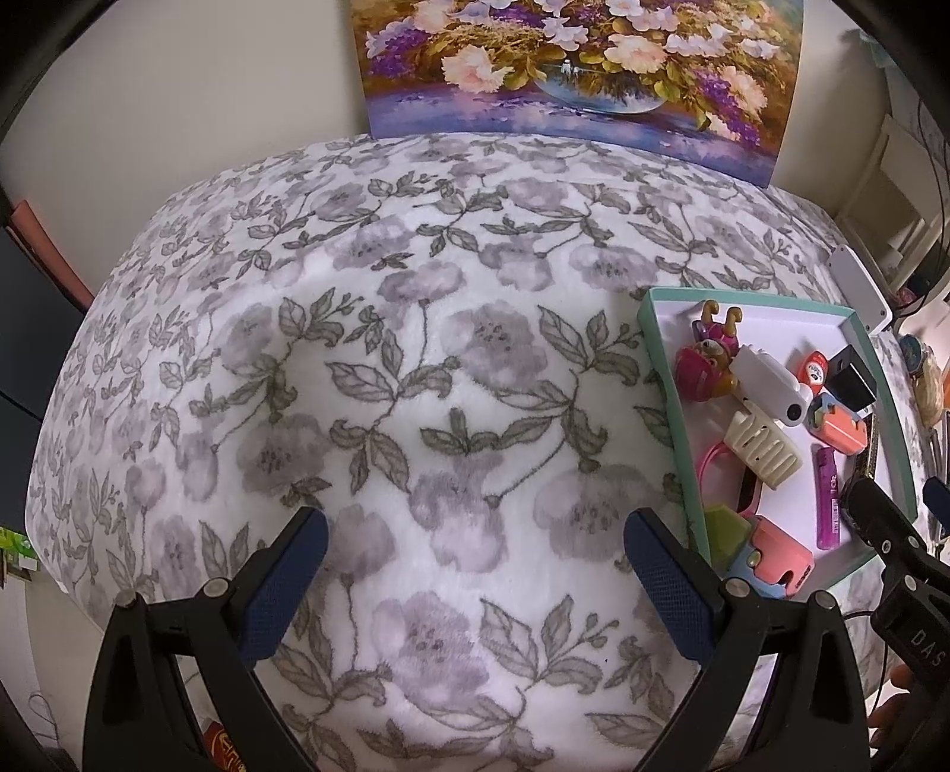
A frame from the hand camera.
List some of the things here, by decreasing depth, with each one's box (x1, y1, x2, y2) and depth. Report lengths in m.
1. pink toy figure: [692, 299, 743, 358], 0.200 m
2. pink toy figure: [674, 339, 738, 402], 0.191 m
3. white plastic device: [724, 405, 803, 490], 0.165 m
4. white plastic device: [730, 346, 813, 427], 0.153 m

